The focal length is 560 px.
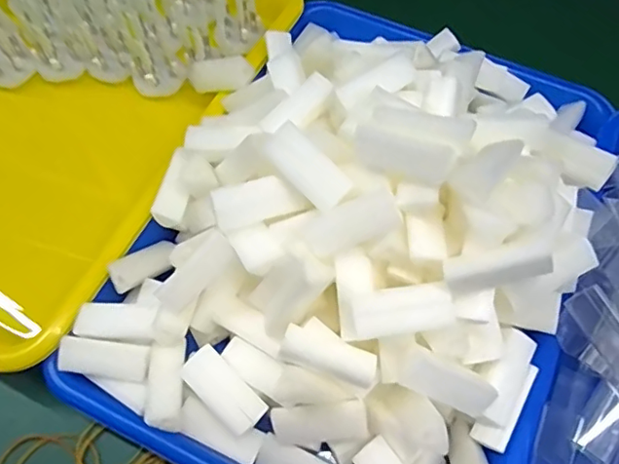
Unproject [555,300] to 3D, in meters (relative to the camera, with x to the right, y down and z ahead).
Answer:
(0.121, 0.034, 0.276)

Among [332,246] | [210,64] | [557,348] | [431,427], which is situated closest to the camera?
[431,427]

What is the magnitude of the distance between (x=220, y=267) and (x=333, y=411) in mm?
90

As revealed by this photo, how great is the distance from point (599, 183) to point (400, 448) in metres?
0.17

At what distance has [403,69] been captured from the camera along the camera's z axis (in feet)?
0.99

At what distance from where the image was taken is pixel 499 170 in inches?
10.04

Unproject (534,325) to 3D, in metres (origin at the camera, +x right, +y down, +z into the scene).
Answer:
(0.112, 0.046, 0.279)

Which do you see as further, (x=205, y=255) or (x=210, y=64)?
(x=210, y=64)

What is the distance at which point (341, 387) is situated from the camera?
0.876 feet

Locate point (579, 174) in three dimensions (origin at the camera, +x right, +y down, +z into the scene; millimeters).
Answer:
(143, -31, 296)

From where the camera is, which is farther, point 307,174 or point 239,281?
point 239,281

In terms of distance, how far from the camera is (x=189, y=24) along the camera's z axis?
0.43 metres

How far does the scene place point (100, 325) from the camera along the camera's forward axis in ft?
0.97

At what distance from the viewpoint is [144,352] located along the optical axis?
0.29 meters

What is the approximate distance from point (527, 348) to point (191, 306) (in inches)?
6.75

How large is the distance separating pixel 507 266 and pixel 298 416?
12.4cm

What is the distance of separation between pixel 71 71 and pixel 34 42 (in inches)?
1.19

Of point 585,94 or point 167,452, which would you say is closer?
point 167,452

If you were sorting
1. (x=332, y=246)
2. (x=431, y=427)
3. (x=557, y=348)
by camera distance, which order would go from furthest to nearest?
1. (x=557, y=348)
2. (x=332, y=246)
3. (x=431, y=427)

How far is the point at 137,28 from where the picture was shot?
40.1 centimetres

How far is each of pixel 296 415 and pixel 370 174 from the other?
4.87 inches

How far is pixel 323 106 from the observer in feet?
1.02

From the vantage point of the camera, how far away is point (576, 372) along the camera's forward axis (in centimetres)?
30.1
